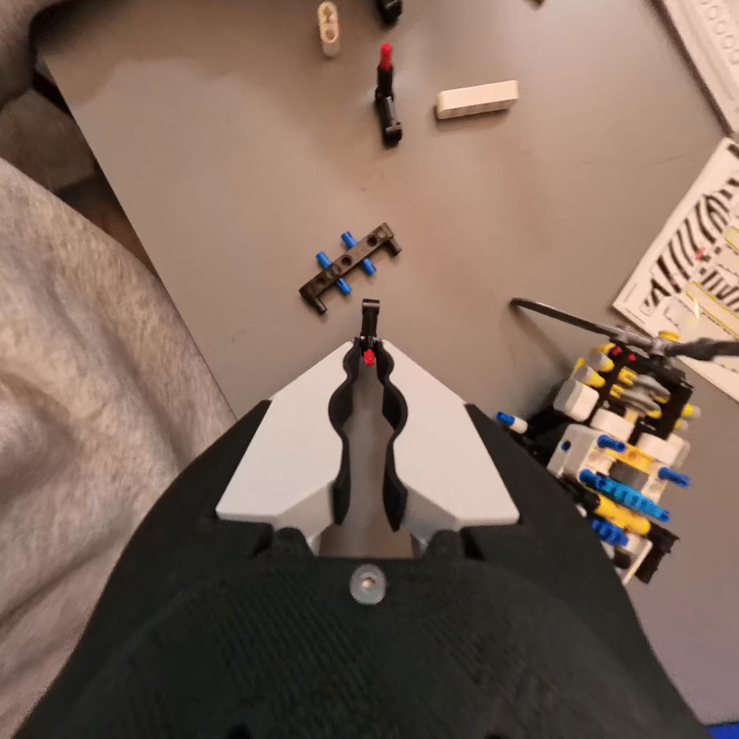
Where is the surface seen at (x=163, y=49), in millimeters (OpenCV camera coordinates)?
(-94, -147, 142)

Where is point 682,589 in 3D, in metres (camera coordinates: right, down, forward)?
(0.202, 0.142, 0.200)

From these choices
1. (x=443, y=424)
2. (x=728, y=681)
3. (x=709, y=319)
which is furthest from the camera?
(x=728, y=681)

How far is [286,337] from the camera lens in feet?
0.538

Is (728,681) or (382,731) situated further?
(728,681)

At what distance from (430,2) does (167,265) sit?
179mm

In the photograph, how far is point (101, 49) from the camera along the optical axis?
14.1 centimetres

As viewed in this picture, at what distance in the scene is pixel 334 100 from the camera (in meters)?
0.150

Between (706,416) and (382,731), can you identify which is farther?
(706,416)

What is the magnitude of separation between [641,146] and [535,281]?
0.286ft

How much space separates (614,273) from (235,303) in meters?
0.206

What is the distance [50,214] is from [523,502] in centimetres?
21.6

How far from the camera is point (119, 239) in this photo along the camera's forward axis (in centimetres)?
18.8

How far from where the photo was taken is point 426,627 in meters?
0.045

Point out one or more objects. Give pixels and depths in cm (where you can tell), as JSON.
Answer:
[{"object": "grey sleeve", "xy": [80, 360], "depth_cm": 13.2}, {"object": "model", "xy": [624, 452], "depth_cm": 12.0}, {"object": "red pin", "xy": [370, 357]}, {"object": "white beam", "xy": [475, 99], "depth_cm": 14.7}, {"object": "sticker sheet", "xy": [691, 256], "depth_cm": 17.2}, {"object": "small white link", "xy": [328, 26], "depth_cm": 13.8}]

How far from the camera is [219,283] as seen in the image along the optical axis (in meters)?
0.158

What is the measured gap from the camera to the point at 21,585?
11.3 cm

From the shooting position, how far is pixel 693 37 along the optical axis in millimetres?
155
